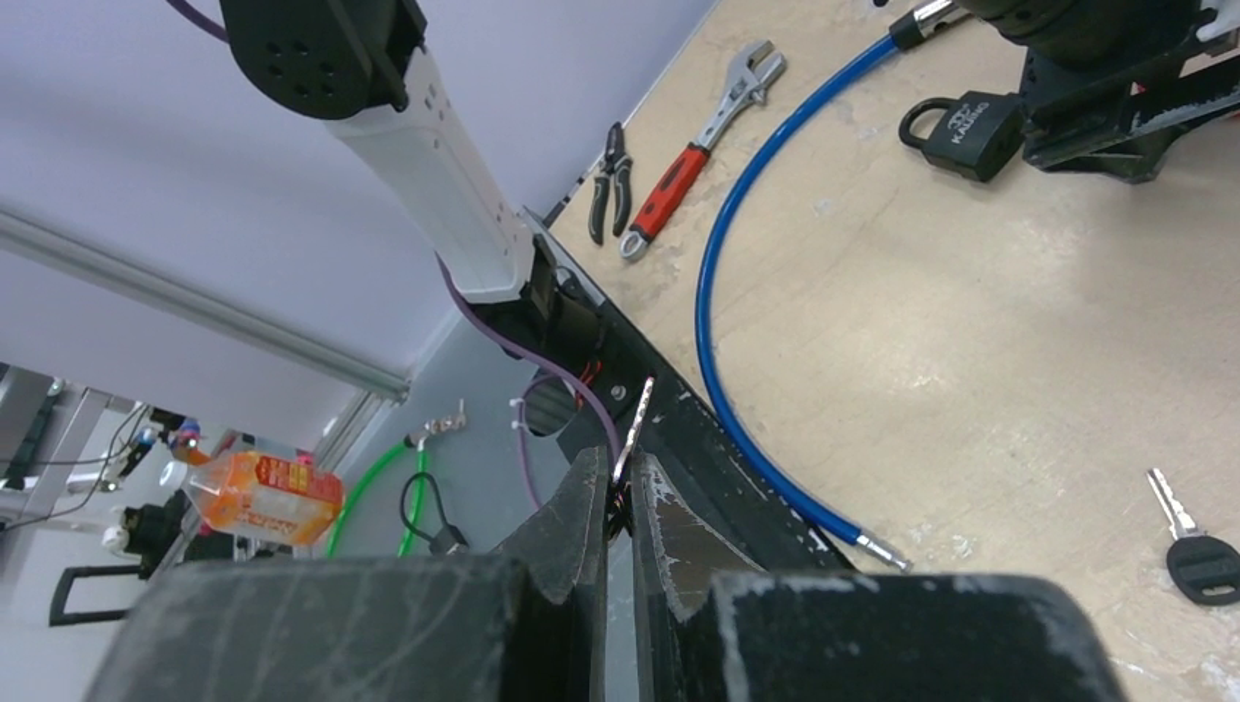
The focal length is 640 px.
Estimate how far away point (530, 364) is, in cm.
69.0
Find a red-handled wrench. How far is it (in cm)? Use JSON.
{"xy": [759, 65], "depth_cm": 63.2}
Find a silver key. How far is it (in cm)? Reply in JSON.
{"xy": [1186, 527], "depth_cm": 29.0}
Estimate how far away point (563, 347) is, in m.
0.58
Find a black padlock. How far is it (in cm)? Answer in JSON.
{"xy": [974, 139], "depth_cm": 41.2}
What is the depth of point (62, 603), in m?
1.62
